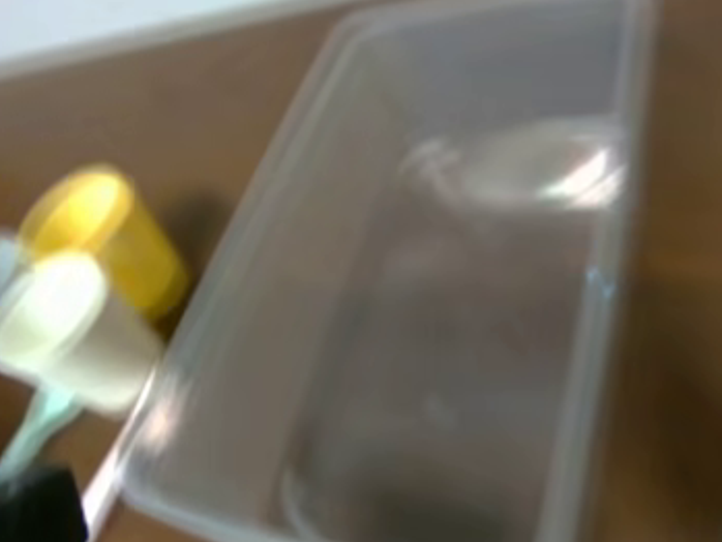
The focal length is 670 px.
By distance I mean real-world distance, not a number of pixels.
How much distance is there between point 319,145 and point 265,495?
19.6 cm

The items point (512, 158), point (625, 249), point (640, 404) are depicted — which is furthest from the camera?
point (512, 158)

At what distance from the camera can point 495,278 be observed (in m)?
0.382

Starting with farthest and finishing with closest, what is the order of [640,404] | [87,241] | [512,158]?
1. [87,241]
2. [512,158]
3. [640,404]

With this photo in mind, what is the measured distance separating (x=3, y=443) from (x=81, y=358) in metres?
0.145

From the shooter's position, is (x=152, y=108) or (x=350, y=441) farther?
(x=152, y=108)

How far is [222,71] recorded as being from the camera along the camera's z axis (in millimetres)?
658

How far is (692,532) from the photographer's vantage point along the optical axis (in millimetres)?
268

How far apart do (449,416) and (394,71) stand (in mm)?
229

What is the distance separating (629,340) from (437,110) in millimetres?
206

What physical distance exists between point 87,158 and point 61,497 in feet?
2.049

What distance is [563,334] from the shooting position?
34.3 centimetres

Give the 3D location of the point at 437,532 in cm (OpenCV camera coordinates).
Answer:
(3.6, 12.2, 31.1)

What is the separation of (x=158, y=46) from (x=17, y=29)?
223 millimetres

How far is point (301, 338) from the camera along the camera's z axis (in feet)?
1.264

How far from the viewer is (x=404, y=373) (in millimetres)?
370

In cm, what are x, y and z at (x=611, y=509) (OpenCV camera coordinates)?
(10.9, 10.4, 28.6)

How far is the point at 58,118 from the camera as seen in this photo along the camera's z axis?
73.8 centimetres

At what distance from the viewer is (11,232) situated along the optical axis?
0.636 metres

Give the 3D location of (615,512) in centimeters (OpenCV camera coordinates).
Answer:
(11.1, 10.5, 28.5)

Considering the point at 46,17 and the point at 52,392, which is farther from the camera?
the point at 46,17

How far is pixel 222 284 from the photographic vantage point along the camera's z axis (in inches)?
12.99

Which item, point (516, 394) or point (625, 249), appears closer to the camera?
point (516, 394)
